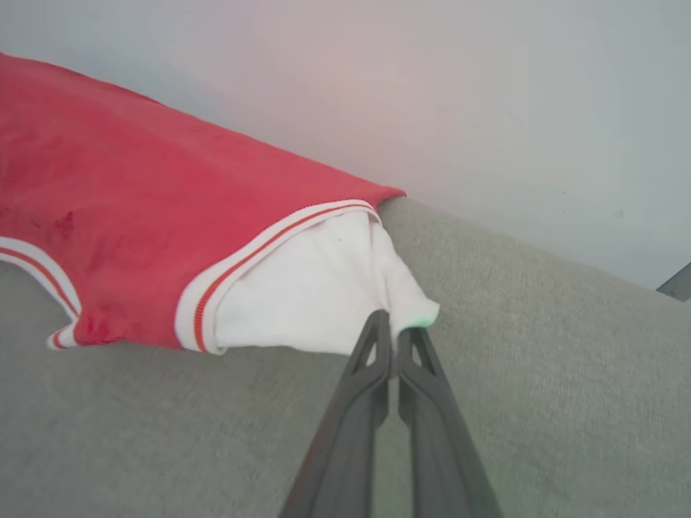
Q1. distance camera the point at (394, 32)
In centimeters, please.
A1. 33.8 cm.

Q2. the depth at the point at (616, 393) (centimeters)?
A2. 20.7 cm.

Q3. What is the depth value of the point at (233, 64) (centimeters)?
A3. 44.3 cm.

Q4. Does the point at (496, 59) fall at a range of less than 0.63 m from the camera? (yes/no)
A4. Yes.

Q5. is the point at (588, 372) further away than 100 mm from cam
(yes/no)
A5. Yes.

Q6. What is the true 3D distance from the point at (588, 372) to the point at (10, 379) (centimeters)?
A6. 33.0 cm.

